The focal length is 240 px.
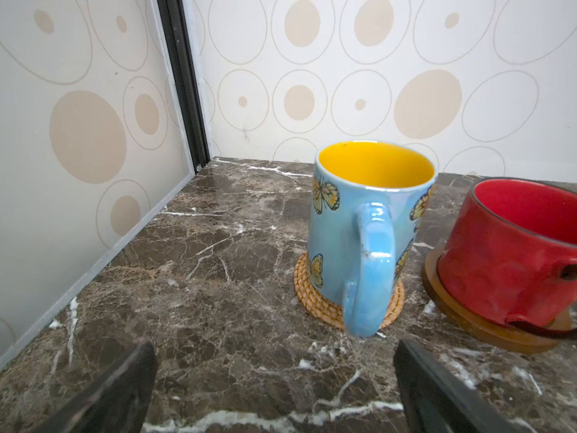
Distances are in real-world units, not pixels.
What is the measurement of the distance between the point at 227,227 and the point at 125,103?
230 millimetres

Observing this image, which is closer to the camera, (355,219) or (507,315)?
(355,219)

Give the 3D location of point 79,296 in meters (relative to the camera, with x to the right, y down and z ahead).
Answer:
(-0.204, 0.073, 0.226)

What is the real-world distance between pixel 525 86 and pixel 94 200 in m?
0.660

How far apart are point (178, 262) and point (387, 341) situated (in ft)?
0.714

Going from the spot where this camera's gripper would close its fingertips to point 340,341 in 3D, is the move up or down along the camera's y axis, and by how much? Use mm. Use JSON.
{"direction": "down", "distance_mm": 44}

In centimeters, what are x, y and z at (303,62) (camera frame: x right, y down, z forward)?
(2.5, -25.2, 42.7)

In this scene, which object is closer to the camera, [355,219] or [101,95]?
[355,219]

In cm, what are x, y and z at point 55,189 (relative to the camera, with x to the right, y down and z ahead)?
(-25.9, -2.8, 25.6)

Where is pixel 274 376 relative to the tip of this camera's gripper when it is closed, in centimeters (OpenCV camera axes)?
(-0.5, 5.9, 8.5)

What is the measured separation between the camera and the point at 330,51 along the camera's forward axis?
41.4 cm

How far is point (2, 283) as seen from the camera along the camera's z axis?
217mm

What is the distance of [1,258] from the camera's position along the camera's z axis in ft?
0.706

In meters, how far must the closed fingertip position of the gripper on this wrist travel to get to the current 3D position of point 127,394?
0.049

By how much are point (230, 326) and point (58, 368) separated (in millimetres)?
131

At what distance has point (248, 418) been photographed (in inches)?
6.26

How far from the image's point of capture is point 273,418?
16.0cm

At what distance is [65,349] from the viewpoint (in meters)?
0.188

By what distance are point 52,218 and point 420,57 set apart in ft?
1.810

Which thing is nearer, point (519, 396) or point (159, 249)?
point (519, 396)

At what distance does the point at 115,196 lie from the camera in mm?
338

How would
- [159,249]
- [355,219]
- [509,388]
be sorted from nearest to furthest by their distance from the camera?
[355,219]
[509,388]
[159,249]

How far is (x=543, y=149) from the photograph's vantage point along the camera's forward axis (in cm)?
44.6

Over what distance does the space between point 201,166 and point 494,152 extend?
1.865 ft

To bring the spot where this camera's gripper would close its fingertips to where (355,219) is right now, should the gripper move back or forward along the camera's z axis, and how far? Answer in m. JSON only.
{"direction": "forward", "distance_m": 0.065}

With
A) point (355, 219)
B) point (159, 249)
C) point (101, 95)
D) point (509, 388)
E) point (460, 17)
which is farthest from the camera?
point (460, 17)

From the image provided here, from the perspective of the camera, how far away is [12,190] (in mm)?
219
